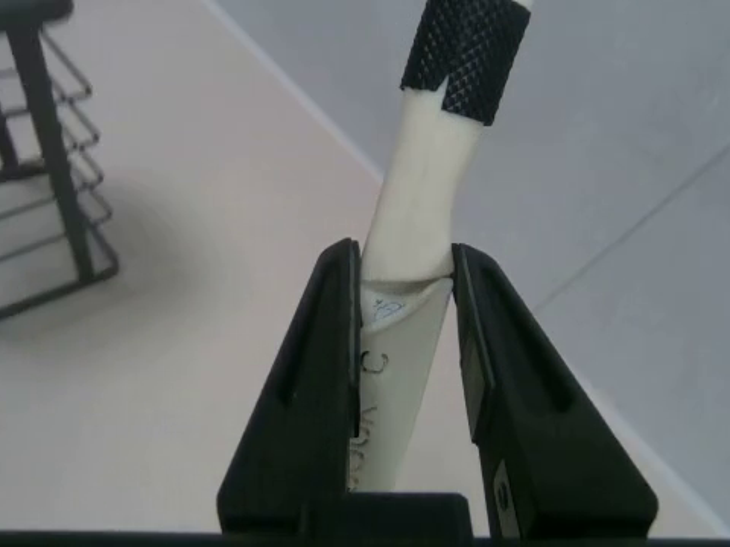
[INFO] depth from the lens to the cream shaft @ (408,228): 10.7 centimetres
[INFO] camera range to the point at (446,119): 10.2 centimetres
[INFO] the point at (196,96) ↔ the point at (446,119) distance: 60.2 centimetres
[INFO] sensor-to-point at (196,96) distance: 62.6 centimetres
